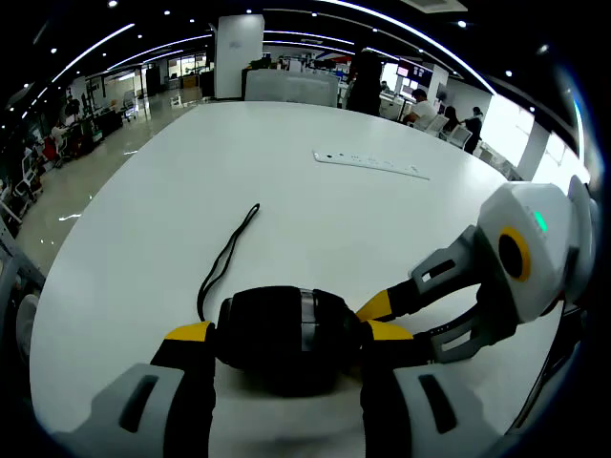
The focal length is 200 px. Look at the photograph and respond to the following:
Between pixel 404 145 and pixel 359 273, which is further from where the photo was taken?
pixel 404 145

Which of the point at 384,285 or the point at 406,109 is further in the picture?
the point at 406,109

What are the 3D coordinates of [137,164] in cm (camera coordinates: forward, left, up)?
(32.2, 34.9, 15.0)

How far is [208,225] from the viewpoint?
9.09 inches

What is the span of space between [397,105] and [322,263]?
4.073 meters

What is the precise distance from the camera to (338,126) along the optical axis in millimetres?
575

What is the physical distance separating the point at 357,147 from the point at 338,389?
497mm

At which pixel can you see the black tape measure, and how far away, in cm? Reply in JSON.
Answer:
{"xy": [287, 336], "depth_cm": 8.1}

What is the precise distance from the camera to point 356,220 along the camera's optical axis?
26.9 cm

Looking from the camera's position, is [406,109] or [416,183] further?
[406,109]

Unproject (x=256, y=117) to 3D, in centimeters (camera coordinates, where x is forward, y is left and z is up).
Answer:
(55.0, 12.7, 36.0)

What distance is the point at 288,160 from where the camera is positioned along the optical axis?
1.186 ft

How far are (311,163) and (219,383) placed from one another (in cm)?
36.3

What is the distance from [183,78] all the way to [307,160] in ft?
19.051

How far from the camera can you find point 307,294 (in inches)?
3.79

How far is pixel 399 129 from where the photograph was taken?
752 mm

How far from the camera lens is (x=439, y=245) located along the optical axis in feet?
0.846

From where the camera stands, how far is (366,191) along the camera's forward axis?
1.066 feet
